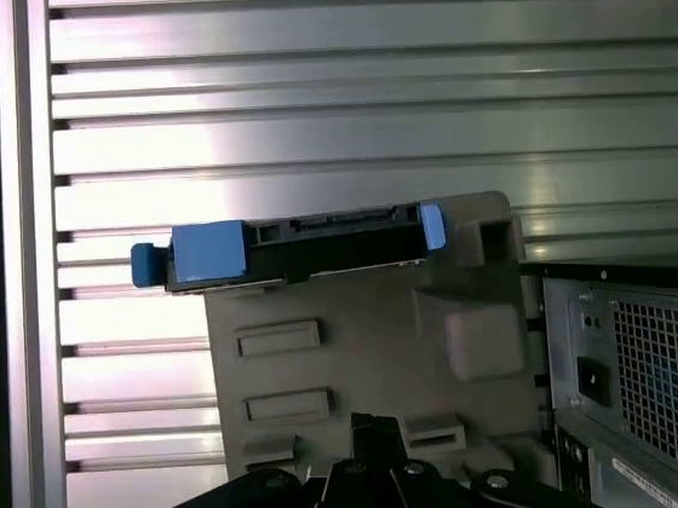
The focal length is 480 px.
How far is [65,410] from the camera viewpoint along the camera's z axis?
0.336 m

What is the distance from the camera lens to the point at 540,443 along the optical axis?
31.4 cm

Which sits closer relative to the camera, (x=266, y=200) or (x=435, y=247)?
(x=435, y=247)

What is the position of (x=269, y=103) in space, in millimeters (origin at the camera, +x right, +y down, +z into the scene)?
(-49, -107, 339)

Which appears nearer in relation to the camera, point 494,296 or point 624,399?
point 624,399

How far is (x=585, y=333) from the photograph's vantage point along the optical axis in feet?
0.998

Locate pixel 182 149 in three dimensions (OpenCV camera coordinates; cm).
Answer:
(-11.1, -7.4, 33.7)

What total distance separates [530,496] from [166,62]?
345 millimetres

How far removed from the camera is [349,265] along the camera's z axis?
0.181m

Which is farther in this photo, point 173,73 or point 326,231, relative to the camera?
point 173,73

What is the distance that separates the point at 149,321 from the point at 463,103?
27.0cm

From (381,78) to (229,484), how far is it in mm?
300

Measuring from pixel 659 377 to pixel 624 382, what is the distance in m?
0.035

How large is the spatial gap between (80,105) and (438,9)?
266 mm

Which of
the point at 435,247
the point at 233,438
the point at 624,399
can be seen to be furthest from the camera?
the point at 233,438

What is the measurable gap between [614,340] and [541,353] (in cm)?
6.9

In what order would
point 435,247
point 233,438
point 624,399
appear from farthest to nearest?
1. point 233,438
2. point 624,399
3. point 435,247

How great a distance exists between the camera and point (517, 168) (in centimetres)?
33.9

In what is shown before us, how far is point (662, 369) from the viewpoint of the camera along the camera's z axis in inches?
9.10

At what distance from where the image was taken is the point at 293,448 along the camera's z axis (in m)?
0.312

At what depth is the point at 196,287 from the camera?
182 mm

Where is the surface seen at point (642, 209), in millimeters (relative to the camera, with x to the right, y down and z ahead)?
(220, -32, 340)

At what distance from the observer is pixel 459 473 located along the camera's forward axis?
0.322 meters
